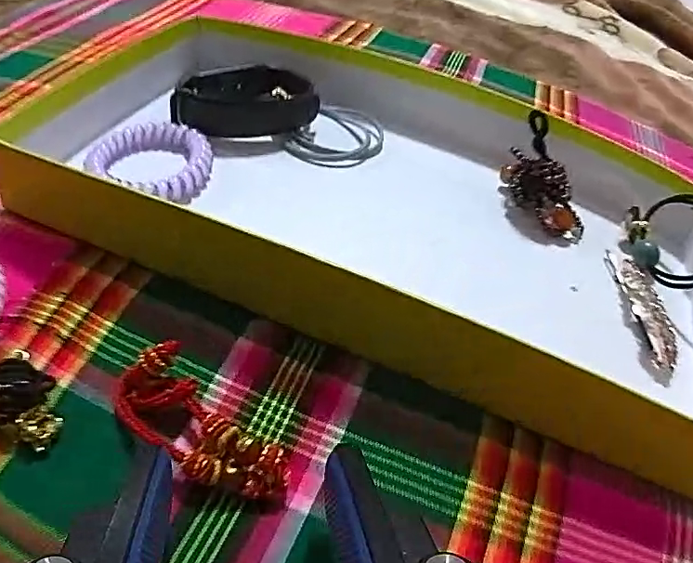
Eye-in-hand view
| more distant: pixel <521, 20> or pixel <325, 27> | pixel <521, 20> |
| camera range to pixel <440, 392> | 167 mm |
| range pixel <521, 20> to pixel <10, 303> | 688 mm |
